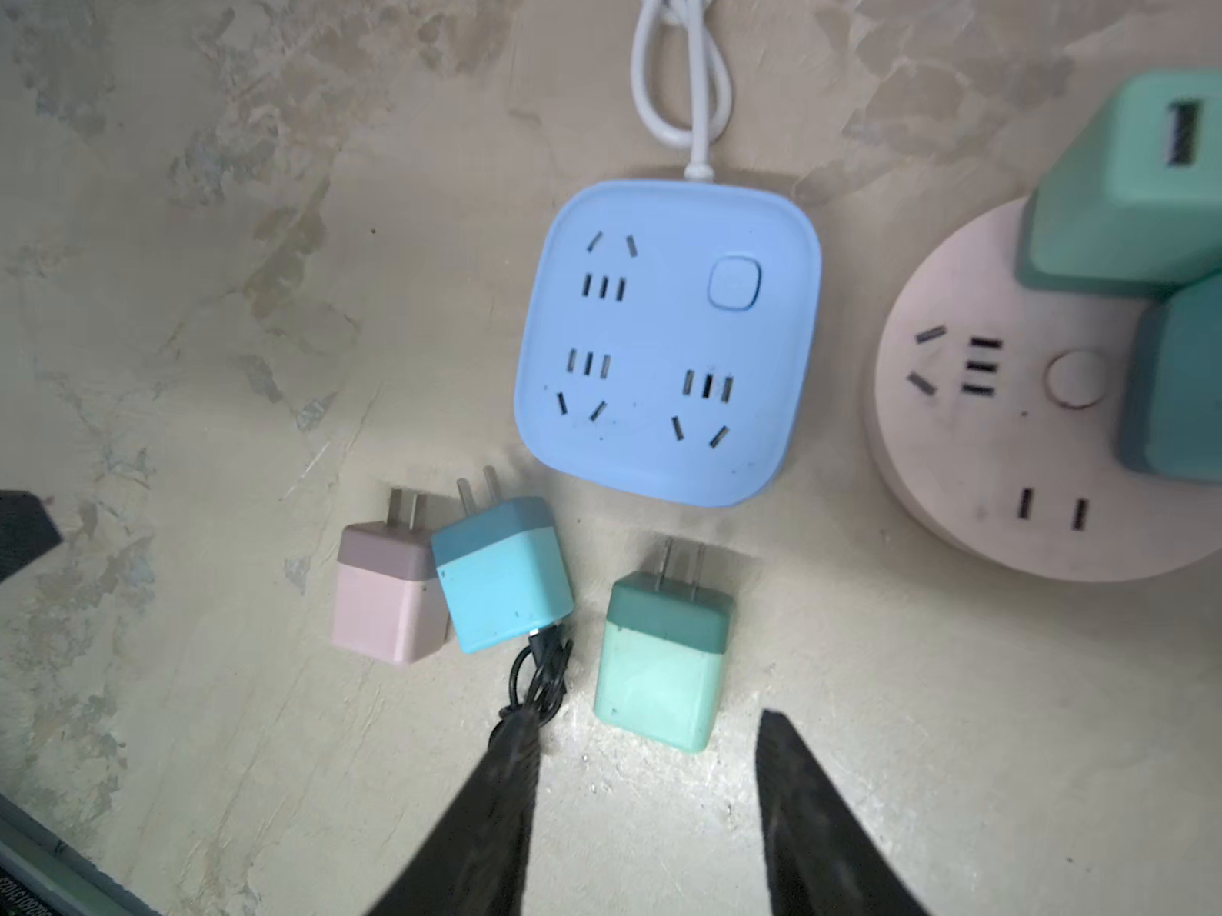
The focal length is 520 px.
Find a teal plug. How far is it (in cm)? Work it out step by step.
Pixel: (1213, 161)
Edges: (1195, 70), (1201, 278)
Span in the image = √((1201 − 1195)² + (278 − 70)²) = 208 px
Physical span ≈ 4.1 cm
Depth = focal length × physical span ÷ span in the image = 520 × 4.1 ÷ 208 = 10.2 cm
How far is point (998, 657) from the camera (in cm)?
16.5
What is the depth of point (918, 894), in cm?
16.7
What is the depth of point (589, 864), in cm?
19.8
